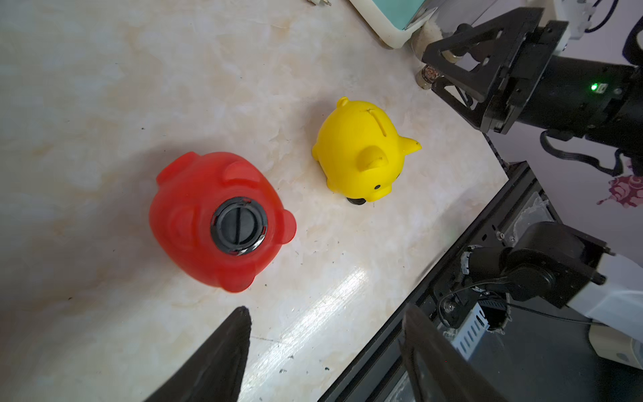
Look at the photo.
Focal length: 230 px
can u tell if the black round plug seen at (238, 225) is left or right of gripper Easy: left.
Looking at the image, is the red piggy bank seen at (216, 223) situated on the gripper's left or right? The red piggy bank seen at (216, 223)? left.
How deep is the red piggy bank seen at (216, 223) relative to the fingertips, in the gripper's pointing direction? 8.3 cm along the approach axis.
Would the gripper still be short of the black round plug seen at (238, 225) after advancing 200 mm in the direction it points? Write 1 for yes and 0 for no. 0
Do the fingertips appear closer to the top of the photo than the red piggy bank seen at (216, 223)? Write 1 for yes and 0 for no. 0.
